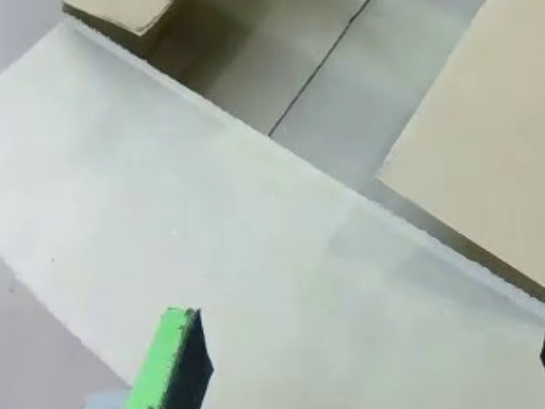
please estimate depth for the point at <22, 151>
=> 0.325 meters
please estimate depth for the point at <53, 257>
=> 0.295 meters
please estimate depth for the point at <491, 354>
=> 0.250 meters
please estimate depth for the point at <510, 62>
=> 0.251 meters
please estimate depth for the point at <101, 367>
=> 0.420 meters
please estimate depth for the point at <422, 11>
=> 0.408 meters
What distance is the point at <333, 128> from the camera at?
=> 0.406 meters
